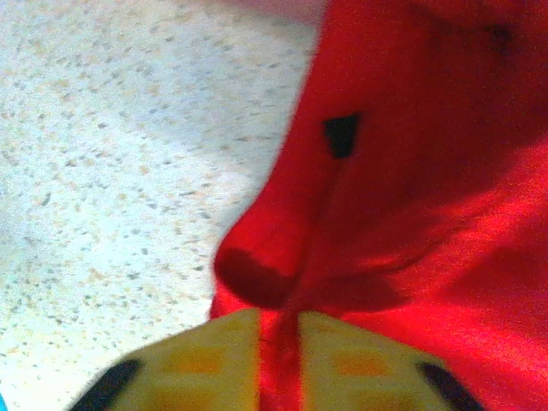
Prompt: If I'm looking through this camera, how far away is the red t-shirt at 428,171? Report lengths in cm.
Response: About 12 cm.

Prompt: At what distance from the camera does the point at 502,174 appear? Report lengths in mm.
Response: Depth: 112 mm.

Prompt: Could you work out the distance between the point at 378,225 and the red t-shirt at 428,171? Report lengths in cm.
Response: The distance is about 3 cm.

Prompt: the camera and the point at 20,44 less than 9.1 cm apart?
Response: Nope

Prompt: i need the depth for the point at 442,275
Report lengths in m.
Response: Roughly 0.12 m.

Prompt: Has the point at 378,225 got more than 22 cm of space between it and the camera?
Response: Nope

